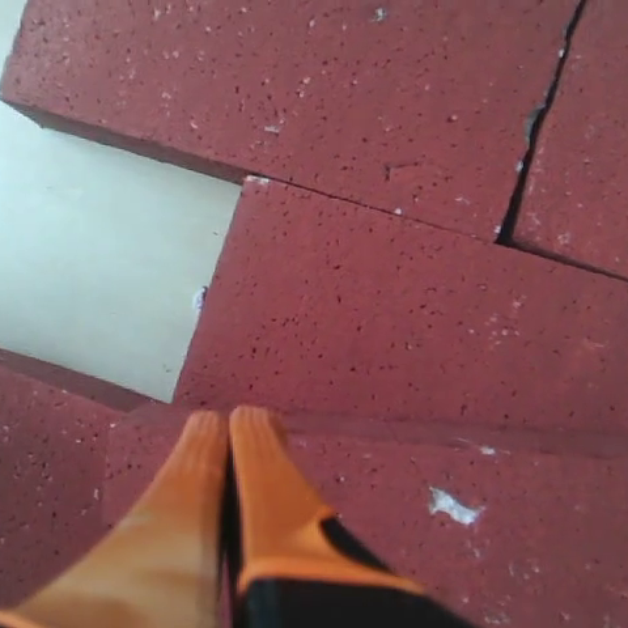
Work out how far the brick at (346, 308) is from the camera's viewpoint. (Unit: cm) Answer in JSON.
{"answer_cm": 27.9}
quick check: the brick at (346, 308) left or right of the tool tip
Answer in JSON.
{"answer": "right"}
